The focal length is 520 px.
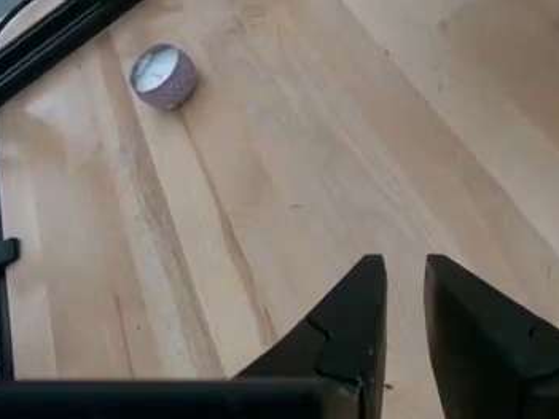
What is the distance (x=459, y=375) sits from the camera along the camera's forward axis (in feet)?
0.26

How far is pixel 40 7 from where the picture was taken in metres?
0.72

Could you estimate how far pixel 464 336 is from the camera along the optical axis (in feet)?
0.25

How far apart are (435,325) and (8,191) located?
0.60m

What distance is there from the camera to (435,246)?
0.34 m

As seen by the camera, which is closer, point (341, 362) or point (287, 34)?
point (341, 362)

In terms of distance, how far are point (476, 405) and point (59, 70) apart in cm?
68.7

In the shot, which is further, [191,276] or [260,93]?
[260,93]

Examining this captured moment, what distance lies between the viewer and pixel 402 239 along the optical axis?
0.35 metres

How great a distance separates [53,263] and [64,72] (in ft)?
0.85

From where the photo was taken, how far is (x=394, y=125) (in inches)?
15.53

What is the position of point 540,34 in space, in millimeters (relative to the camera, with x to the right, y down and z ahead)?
(199, -134, 363)

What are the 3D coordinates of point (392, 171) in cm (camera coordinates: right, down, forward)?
(8.6, -2.9, 37.9)

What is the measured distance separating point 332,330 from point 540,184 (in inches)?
11.85

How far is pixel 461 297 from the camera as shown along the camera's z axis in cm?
8.0

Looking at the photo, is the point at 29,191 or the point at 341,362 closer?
the point at 341,362

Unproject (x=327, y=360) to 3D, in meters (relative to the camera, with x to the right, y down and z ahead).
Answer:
(0.006, 0.018, 0.063)

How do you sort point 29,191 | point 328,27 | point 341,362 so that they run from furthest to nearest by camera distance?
point 29,191, point 328,27, point 341,362

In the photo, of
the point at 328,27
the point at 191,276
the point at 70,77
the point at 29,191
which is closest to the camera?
the point at 191,276

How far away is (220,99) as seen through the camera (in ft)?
1.65

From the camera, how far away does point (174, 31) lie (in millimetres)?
584

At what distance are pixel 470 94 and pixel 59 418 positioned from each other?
15.10 inches

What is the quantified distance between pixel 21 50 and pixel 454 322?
731mm
